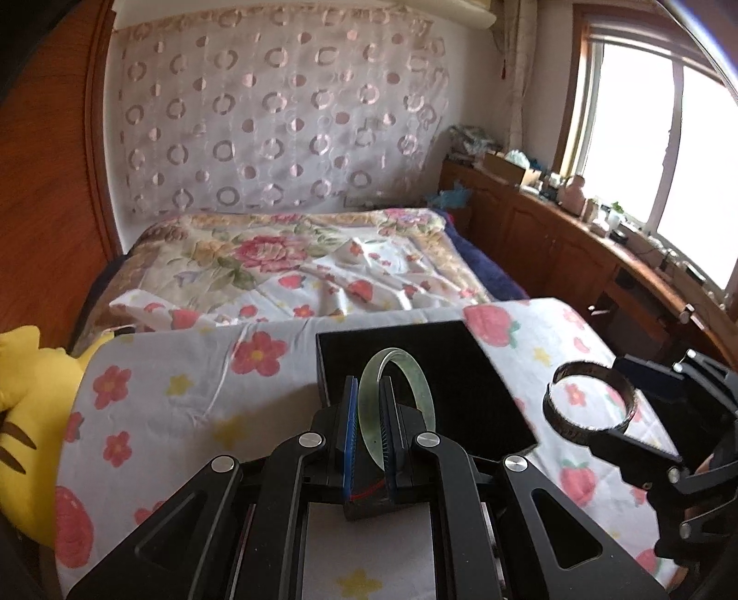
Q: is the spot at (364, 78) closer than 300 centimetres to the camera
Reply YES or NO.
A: YES
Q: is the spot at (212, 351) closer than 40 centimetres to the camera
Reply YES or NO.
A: YES
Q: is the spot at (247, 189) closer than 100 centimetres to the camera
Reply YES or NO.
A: NO
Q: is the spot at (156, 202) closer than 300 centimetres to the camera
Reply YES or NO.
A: YES
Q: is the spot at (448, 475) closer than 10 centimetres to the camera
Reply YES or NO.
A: YES
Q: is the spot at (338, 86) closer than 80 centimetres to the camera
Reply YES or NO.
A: NO
